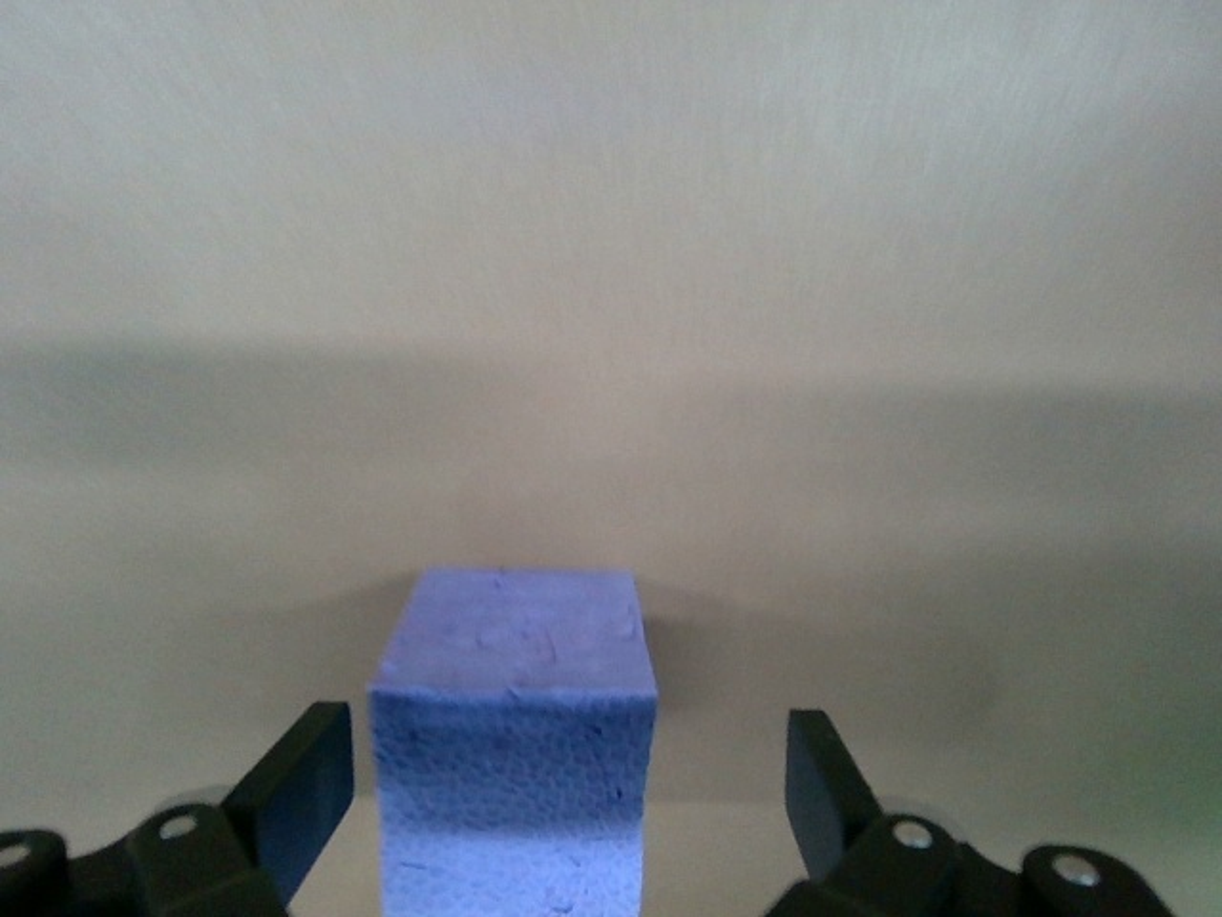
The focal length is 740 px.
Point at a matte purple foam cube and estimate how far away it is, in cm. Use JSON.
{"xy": [510, 692], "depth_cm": 14.6}
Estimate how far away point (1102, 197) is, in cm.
18.0
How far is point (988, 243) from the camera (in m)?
0.18
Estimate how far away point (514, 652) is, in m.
0.16
